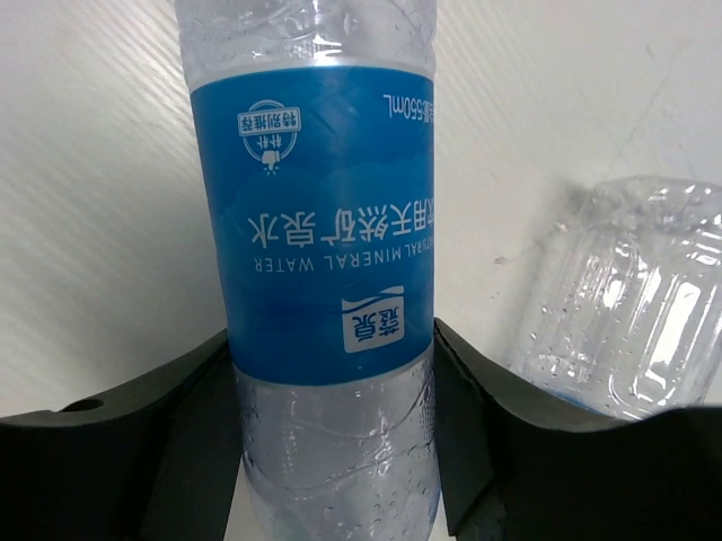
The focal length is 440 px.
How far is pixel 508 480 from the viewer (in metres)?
0.064

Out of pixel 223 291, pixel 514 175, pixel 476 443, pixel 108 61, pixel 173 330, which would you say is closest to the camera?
pixel 476 443

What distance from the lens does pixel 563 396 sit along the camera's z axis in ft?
0.704

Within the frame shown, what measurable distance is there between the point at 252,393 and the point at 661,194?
0.209 m

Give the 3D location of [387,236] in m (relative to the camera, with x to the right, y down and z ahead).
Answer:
(0.006, -0.009, 0.094)

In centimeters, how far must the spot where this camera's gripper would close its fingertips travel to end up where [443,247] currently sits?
5.9

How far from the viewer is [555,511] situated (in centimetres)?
5.5

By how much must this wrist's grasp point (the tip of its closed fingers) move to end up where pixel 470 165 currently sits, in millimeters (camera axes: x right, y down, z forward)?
(50, -62, 28)

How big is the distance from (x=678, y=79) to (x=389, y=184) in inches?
7.46

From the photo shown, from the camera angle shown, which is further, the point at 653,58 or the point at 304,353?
the point at 653,58

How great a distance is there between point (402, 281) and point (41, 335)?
12.5 cm

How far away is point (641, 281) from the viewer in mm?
215

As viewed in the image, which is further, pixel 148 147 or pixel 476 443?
pixel 148 147

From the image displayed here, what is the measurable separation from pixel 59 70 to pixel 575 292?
217 millimetres

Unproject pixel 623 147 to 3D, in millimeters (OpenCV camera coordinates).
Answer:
(118, -59, 197)

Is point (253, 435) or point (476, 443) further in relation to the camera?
point (253, 435)

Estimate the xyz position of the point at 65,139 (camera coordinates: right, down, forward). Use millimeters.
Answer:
(-92, -43, 136)

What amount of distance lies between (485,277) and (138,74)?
0.149 m

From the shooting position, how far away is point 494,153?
0.179 meters

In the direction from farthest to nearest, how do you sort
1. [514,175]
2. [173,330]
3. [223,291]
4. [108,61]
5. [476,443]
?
[514,175] → [173,330] → [108,61] → [223,291] → [476,443]

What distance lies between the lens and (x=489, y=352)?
0.648 feet

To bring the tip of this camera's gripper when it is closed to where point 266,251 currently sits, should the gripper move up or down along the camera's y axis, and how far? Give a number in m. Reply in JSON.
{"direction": "up", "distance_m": 0.022}

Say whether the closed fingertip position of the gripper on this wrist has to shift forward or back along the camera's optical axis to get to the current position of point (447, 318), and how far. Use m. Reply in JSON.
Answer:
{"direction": "forward", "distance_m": 0.038}

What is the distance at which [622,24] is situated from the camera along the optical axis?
185mm

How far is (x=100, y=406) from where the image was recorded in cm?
7.3

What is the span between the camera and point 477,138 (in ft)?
0.577

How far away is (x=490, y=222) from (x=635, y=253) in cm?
8.4
